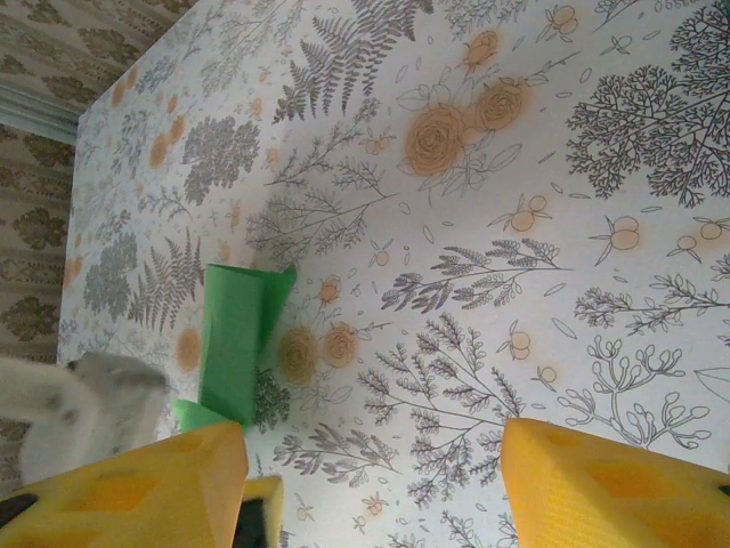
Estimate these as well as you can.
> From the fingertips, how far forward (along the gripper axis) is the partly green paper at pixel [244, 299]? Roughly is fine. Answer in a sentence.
Along the gripper's pointing direction, the partly green paper at pixel [244, 299] lies ahead of the fingertips by 195mm.
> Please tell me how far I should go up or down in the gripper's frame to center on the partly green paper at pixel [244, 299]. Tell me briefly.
Move 71mm down.
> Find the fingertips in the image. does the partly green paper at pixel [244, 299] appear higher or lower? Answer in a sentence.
In the image, the partly green paper at pixel [244, 299] appears higher than the fingertips.
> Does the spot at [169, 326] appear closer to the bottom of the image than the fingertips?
No.
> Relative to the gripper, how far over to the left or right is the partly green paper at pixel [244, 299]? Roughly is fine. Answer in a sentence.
Measured left/right from the fingertips, the partly green paper at pixel [244, 299] sits 83mm left.
